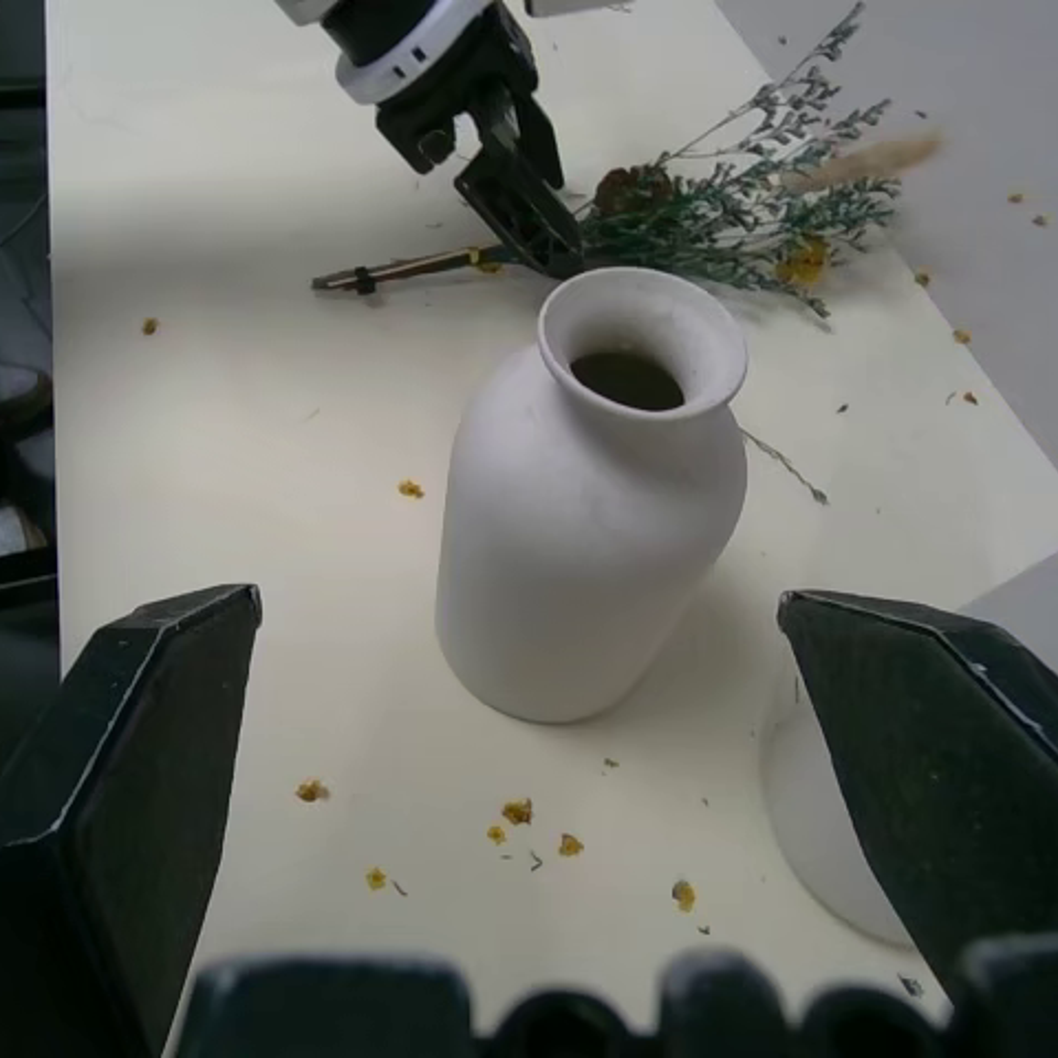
Quick check: width of the short vase? Answer: 71 mm
